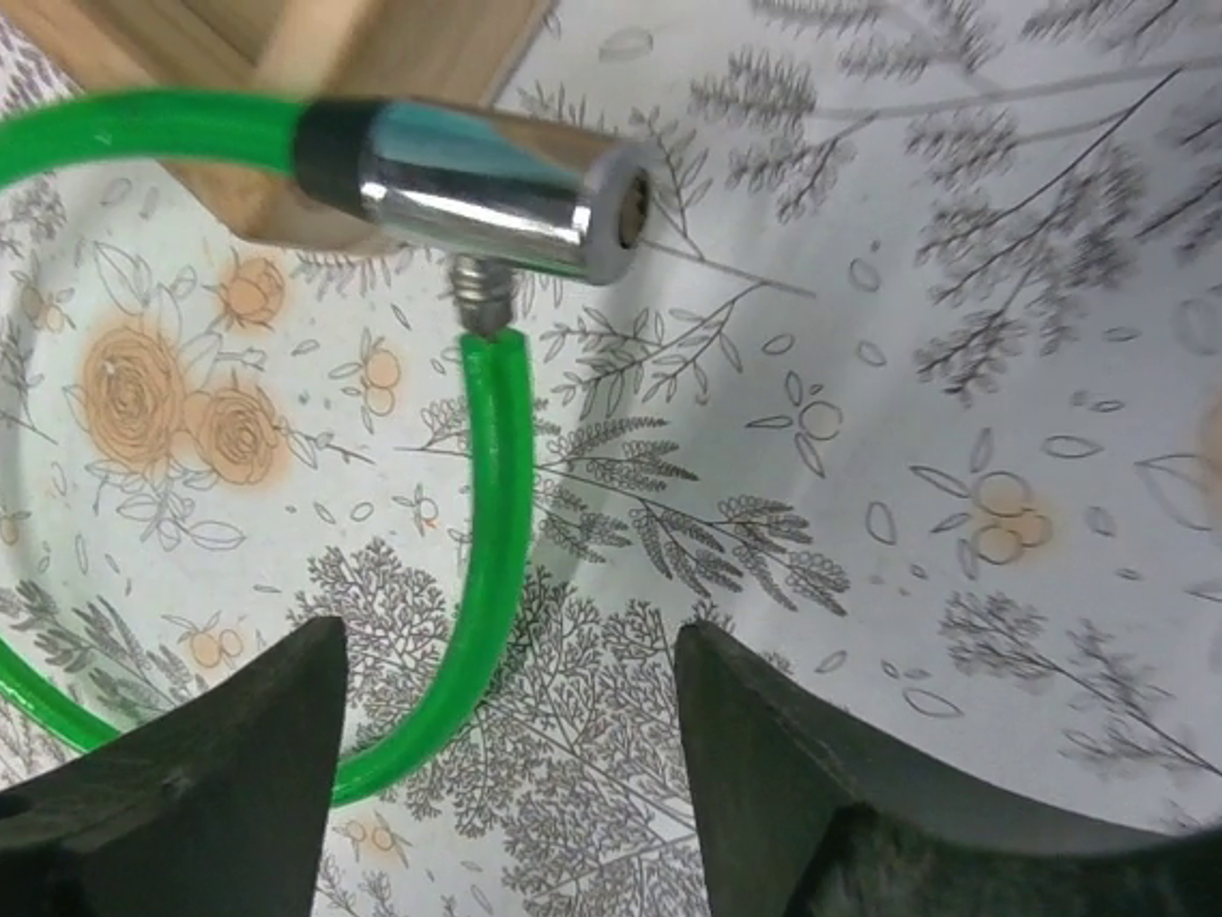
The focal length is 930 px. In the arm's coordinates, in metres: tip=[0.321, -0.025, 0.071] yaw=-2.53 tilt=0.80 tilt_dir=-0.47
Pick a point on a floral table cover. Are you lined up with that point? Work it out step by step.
Floral table cover: pixel (978, 417)
Going straight down, the gripper lands at: (648, 554)
Offset right in the picture ≈ 0.065 m
Offset up in the picture ≈ 0.032 m
Picture right, in the arm's axes = (cos(yaw), sin(yaw)) = (cos(-2.53), sin(-2.53)) = (-0.819, -0.574)
Picture up, in the arm's axes = (-sin(yaw), cos(yaw)) = (0.574, -0.819)
Move = offset right × picture right + offset up × picture up = 0.065 × (-0.819, -0.574) + 0.032 × (0.574, -0.819) = (-0.035, -0.064) m
Target = tip + move = (0.321, -0.025) + (-0.035, -0.064) = (0.286, -0.089) m
Distance to move = √((-0.035)² + (-0.064)²) = 0.073 m
Lined up (within 0.02 m)? 0.073 ≥ 0.02, so no
